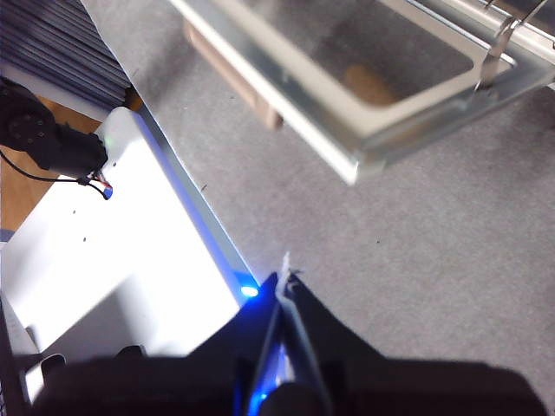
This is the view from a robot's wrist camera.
- the table near x=416, y=259 depth (from camera): 299 mm.
